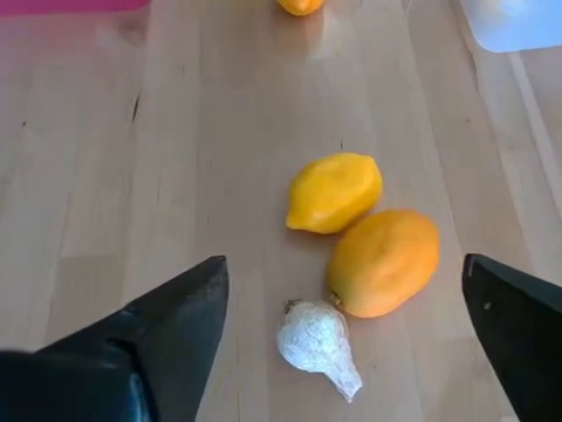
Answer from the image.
Reaching the whitish garlic bulb means the fingers travel 0.3 inches left, 3.2 inches down and 3.0 inches forward.
Right now, the yellow lemon at (337, 185) is 5.3 inches from the gripper tips.
